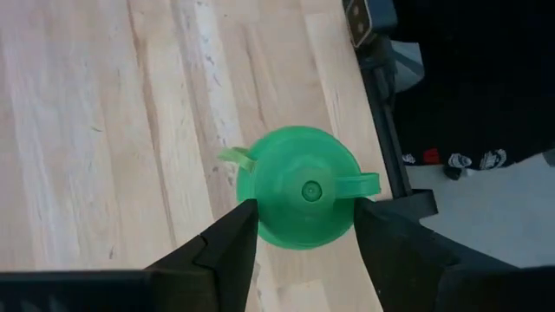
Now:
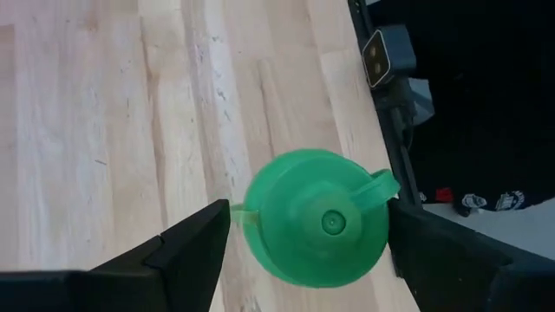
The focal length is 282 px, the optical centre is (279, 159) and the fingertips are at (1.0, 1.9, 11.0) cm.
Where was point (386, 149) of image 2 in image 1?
[370, 107]
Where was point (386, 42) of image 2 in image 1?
[368, 1]
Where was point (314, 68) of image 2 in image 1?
[300, 30]
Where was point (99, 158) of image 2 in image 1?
[94, 125]
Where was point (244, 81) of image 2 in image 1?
[232, 45]
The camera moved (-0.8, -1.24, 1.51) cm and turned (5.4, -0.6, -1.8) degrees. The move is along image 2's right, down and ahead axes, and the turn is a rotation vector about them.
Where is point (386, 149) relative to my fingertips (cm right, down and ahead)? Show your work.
Same point in image 1: (370, 107)
Lens distortion: small
Without the rotation = (370, 107) rotated by (-5.4, 0.6, 1.8) degrees = (373, 137)
Parallax in x = 373 - 386 = -13 px
Pixels from centre = 373 - 279 = 94 px
Depth = (focal length * move right - pixels from centre * move ahead) / parallax = (282 * (-0.8) - 94 * 1.51) / (-13) = (-225.6 - 141.94) / (-13) = -367.54 / (-13) = 28.3 cm
Right of the camera = (x - centre x) * depth / focal length = (386 - 279) * 28.3 / 282 = 10.7 cm
Down from the camera = (y - centre y) * depth / focal length = (149 - 159) * 28.3 / 282 = -1.0 cm
From the fingertips = (right, down, depth) - fingertips = (10.7, -1.0, 28.3) - (1.0, 1.9, 11.0) = (9.7, -2.9, 17.3) cm
Would the fingertips close on that exact spot? no
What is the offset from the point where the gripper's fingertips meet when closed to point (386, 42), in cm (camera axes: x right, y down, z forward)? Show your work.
Same point in image 1: (368, 1)
Lens distortion: small
Without the rotation = (368, 1) rotated by (-5.4, 0.6, 1.8) degrees = (371, 37)
Parallax in x = 371 - 386 = -15 px
Pixels from centre = 371 - 279 = 92 px
Depth = (focal length * move right - pixels from centre * move ahead) / parallax = (282 * (-0.8) - 92 * 1.51) / (-15) = (-225.6 - 138.92) / (-15) = -364.52 / (-15) = 24.3 cm
Right of the camera = (x - centre x) * depth / focal length = (386 - 279) * 24.3 / 282 = 9.2 cm
Down from the camera = (y - centre y) * depth / focal length = (42 - 159) * 24.3 / 282 = -10.1 cm
From the fingertips = (right, down, depth) - fingertips = (9.2, -10.1, 24.3) - (1.0, 1.9, 11.0) = (8.2, -12.0, 13.3) cm
Would the fingertips close on that exact spot? no
